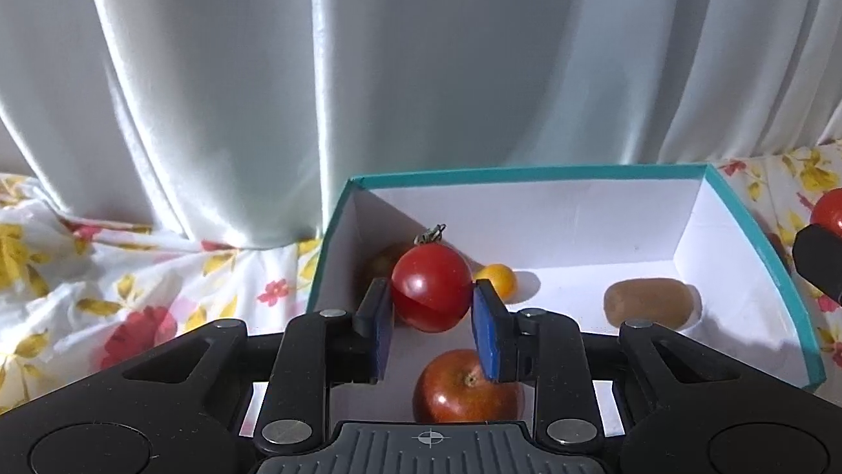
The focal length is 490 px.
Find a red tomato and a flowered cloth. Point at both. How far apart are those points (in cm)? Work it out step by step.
Red tomato: at (432, 286), depth ≈ 13.8 cm
Flowered cloth: at (26, 297), depth ≈ 31.1 cm
Gap across the image ≈ 36.7 cm
Depth gap = 31.1 − 13.8 = 17.3 cm
Distance = √(gap across the image² + depth gap²) = √(36.7² + 17.3²) = 40.6 cm
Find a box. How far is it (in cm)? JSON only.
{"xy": [576, 231], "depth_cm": 38.3}
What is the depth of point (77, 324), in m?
0.319
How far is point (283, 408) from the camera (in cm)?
6.7
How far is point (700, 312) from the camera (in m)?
0.350
